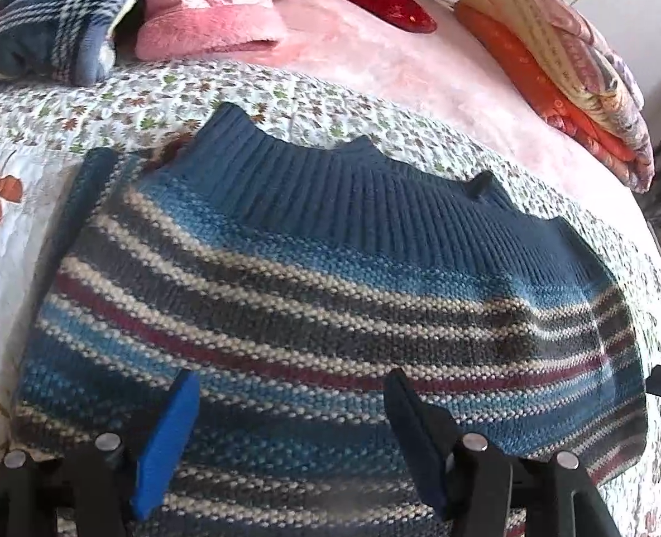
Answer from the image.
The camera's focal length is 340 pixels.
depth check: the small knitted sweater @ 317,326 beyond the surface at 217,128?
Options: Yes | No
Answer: No
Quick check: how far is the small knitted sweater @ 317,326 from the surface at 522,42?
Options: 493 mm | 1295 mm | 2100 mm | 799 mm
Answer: 799 mm
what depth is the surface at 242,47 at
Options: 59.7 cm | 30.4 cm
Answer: 30.4 cm
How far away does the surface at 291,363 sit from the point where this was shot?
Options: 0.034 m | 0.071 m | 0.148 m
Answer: 0.148 m
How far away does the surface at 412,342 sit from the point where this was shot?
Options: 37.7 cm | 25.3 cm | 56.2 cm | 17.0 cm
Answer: 17.0 cm
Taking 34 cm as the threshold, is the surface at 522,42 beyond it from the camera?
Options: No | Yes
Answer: Yes
